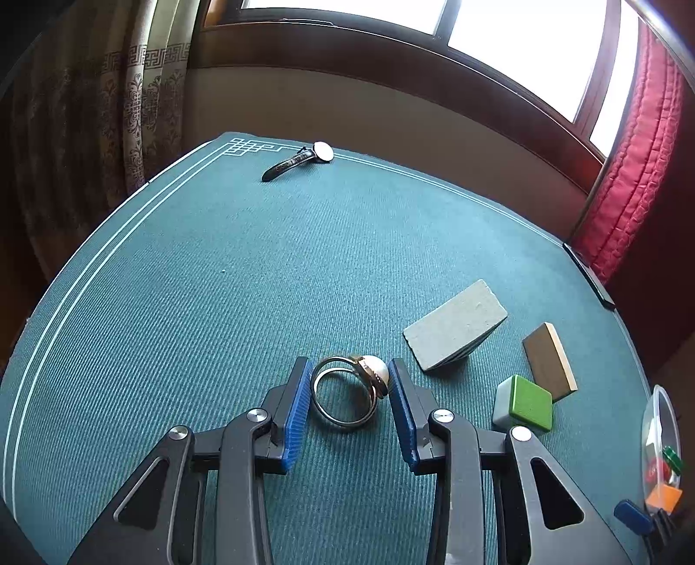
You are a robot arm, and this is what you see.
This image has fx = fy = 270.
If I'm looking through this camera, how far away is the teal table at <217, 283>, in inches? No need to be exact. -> About 6 inches
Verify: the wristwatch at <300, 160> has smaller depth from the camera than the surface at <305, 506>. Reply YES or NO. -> NO
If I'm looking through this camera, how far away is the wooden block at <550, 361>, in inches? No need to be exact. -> About 6 inches
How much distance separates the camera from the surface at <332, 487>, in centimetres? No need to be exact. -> About 9 centimetres
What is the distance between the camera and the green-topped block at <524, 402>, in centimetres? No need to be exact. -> About 12 centimetres
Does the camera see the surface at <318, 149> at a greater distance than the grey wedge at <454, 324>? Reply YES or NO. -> YES
